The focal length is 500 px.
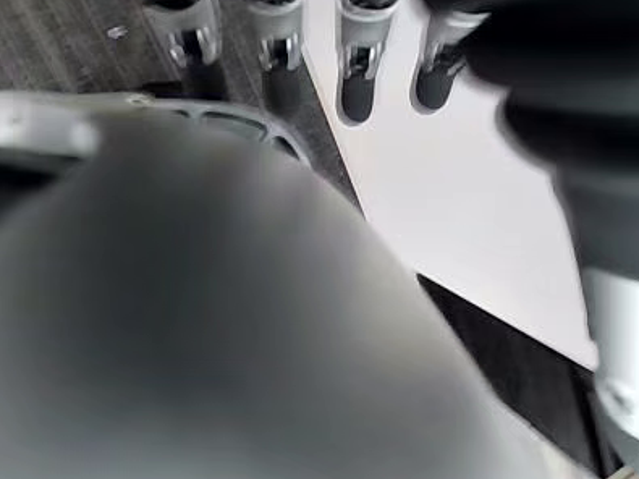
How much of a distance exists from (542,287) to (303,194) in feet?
1.055

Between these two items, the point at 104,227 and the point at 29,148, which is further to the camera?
the point at 29,148

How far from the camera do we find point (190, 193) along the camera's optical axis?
104mm

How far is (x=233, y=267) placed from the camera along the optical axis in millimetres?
80

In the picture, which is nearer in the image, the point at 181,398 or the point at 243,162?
the point at 181,398

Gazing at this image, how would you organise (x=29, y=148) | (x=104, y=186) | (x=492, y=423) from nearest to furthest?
1. (x=492, y=423)
2. (x=104, y=186)
3. (x=29, y=148)

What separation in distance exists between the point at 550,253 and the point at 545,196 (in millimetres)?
50

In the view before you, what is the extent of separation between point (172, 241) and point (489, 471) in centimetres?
6.1

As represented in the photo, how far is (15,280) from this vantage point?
3.01 inches

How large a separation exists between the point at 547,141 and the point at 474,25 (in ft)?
0.069

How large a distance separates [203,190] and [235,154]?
1.5 cm

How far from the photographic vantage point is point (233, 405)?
0.206 ft

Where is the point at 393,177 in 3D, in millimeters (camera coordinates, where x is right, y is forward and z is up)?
(85, 563, 70)

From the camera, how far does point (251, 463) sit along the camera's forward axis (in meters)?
0.063

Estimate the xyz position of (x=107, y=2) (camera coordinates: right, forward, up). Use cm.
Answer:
(-22.6, 56.1, 25.5)

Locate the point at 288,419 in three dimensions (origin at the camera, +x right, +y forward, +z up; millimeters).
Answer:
(-4, 66, -24)

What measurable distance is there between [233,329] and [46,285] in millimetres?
28

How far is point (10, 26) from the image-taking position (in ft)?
1.789

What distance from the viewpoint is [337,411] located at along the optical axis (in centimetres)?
7.1

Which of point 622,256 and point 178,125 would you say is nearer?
point 622,256

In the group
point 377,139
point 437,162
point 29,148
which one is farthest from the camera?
point 377,139

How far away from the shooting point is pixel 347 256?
0.102 m

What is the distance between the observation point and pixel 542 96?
62 millimetres
